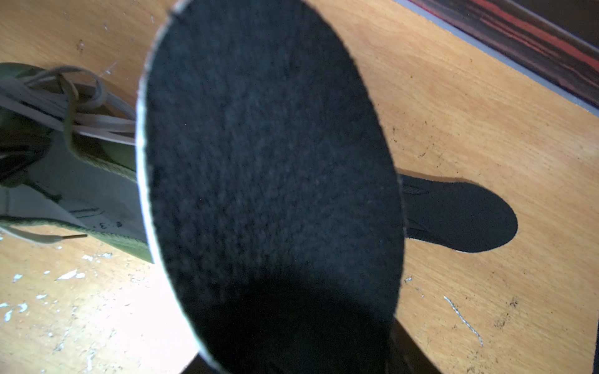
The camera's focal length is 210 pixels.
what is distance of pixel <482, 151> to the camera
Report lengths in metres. 0.276 metres
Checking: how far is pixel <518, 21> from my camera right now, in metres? 0.294 metres
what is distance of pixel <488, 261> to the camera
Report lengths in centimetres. 24.7 centimetres
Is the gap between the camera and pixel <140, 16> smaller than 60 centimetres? Yes
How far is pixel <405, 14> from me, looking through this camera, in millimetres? 307 millimetres
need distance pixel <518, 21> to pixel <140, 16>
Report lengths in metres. 0.503 metres
